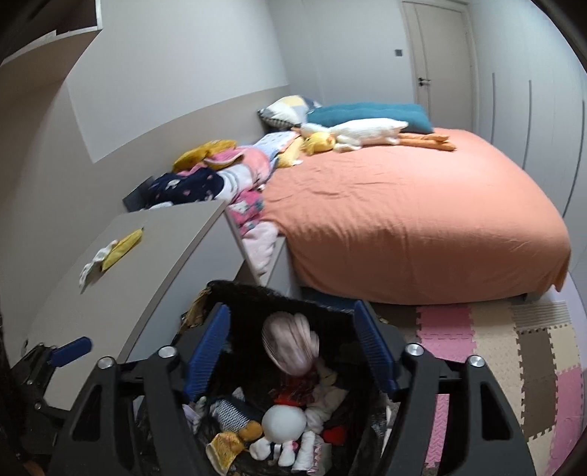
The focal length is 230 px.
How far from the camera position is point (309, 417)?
1.066 ft

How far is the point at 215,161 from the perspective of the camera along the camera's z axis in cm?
88.2

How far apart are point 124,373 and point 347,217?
85.2cm

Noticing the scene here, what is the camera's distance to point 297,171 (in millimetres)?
1263

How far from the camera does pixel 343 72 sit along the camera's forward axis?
2206 millimetres

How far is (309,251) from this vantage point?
896mm

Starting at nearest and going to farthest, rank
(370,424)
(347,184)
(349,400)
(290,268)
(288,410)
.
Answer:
(370,424), (288,410), (349,400), (290,268), (347,184)

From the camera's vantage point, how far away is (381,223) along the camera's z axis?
0.806 m

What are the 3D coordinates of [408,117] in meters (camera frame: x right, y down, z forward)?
(0.899, -0.959, 1.456)

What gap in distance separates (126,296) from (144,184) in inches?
24.38

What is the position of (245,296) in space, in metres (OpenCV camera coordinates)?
(-0.081, 0.099, 0.373)

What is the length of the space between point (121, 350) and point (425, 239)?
0.906m

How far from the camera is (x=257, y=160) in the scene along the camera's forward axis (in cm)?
106.8

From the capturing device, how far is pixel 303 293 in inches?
42.55

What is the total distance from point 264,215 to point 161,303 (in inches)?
26.04

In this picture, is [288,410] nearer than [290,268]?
Yes

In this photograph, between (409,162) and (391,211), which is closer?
(391,211)

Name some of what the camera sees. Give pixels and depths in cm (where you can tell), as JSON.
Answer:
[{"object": "orange bed", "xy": [403, 220], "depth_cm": 78.5}, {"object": "foam puzzle mat", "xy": [497, 351]}, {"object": "black-lined basket", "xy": [241, 297], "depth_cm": 37.6}, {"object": "grey dresser", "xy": [160, 250], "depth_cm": 39.9}, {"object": "blurred pink shell-shaped plush", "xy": [291, 344]}, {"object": "white round-headed doll", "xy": [284, 424], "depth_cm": 30.1}]
